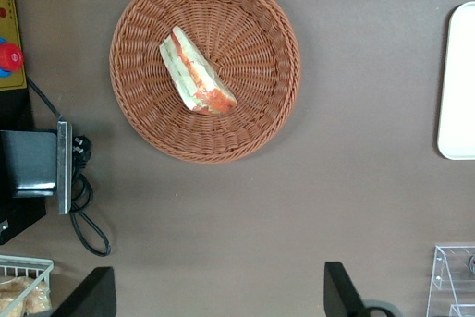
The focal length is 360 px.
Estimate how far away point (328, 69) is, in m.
0.611
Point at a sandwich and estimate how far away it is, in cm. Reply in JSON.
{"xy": [197, 74], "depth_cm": 51.4}
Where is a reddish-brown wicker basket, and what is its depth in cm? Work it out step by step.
Location: (252, 38)
Edges: (109, 66), (300, 66)
Apparent span = 300 − 109 = 191 px
Physical span ≈ 29.7 cm
Distance from the camera = focal length × physical span / apparent span = 360 × 29.7 / 191 = 56.0 cm
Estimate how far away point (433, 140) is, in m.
0.638
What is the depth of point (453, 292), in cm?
70.1
